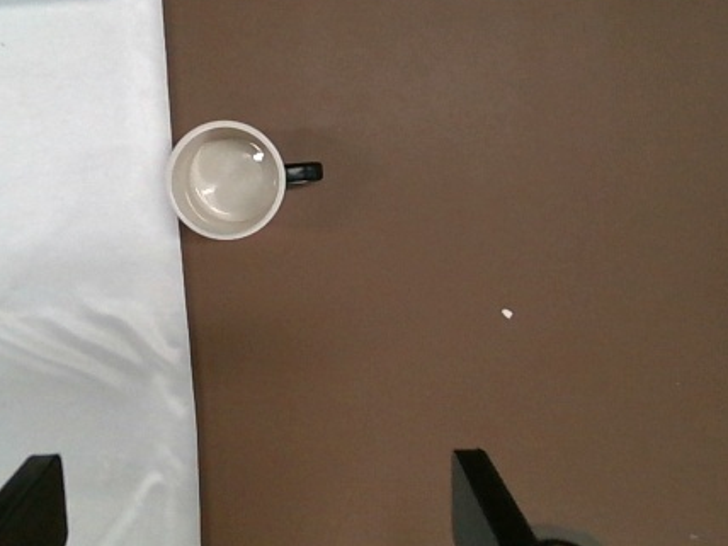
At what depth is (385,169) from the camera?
1.975ft

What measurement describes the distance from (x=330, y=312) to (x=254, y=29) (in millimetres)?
268

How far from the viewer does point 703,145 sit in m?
0.623

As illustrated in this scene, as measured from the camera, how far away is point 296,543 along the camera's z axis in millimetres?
660

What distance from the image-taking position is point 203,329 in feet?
2.016

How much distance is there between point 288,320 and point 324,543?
226mm

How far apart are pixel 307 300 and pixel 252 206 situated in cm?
10.1

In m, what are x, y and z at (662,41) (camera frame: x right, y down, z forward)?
(0.269, -0.210, 0.603)

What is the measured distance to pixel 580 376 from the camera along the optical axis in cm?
65.3

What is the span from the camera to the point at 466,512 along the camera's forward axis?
0.467 feet

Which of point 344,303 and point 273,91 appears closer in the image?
point 273,91

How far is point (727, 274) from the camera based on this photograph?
0.648m

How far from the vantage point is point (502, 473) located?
0.664m

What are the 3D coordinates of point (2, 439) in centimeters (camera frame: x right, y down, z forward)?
(-34.8, 16.1, 61.5)

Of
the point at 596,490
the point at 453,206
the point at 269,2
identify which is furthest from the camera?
the point at 596,490

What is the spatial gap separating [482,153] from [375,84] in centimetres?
11.7

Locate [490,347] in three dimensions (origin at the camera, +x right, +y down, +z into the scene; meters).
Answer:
(0.118, 0.069, 0.641)

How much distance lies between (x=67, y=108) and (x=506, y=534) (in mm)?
568

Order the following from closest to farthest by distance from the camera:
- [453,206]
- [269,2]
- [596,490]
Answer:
1. [269,2]
2. [453,206]
3. [596,490]

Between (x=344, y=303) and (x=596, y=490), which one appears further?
(x=596, y=490)

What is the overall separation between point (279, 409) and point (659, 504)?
38.1cm

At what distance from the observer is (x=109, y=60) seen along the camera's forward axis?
1.842 feet

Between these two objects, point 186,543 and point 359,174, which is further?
point 186,543
